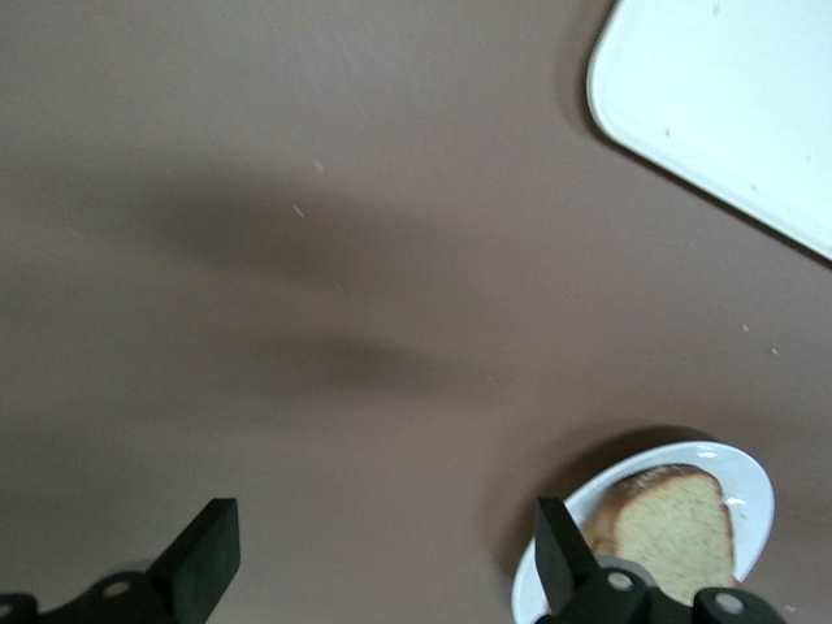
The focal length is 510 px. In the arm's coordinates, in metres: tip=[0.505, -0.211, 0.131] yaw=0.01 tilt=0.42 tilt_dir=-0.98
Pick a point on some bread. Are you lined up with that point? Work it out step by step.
Bread: at (663, 519)
Spot straight below the gripper: (344, 334)
Gap right in the picture: about 0.203 m
Gap up in the picture: about -0.153 m
Picture right, in the arm's axes = (cos(yaw), sin(yaw)) = (cos(0.01), sin(0.01)) = (1.000, 0.010)
Picture up, in the arm's axes = (-sin(yaw), cos(yaw)) = (-0.010, 1.000)
Move = gap right * picture right + gap up * picture up = 0.203 * (1.000, 0.010) + (-0.153) * (-0.010, 1.000) = (0.205, -0.151) m
Goal = tip + move = (0.505, -0.211) + (0.205, -0.151) = (0.710, -0.362) m
Length of the move = sqrt(0.205^2 + (-0.151)^2) = 0.255 m
Lined up (within 0.02 m)? 0.255 >= 0.02, so no
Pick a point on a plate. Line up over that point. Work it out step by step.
Plate: at (744, 480)
Spot straight below the gripper: (344, 334)
Gap right in the picture: about 0.285 m
Gap up in the picture: about -0.151 m
Picture right, in the arm's axes = (cos(yaw), sin(yaw)) = (cos(0.01), sin(0.01)) = (1.000, 0.010)
Picture up, in the arm's axes = (-sin(yaw), cos(yaw)) = (-0.010, 1.000)
Move = gap right * picture right + gap up * picture up = 0.285 * (1.000, 0.010) + (-0.151) * (-0.010, 1.000) = (0.287, -0.148) m
Goal = tip + move = (0.505, -0.211) + (0.287, -0.148) = (0.792, -0.359) m
Length of the move = sqrt(0.287^2 + (-0.148)^2) = 0.323 m
Lined up before the move (within 0.02 m)? 0.323 >= 0.02, so no
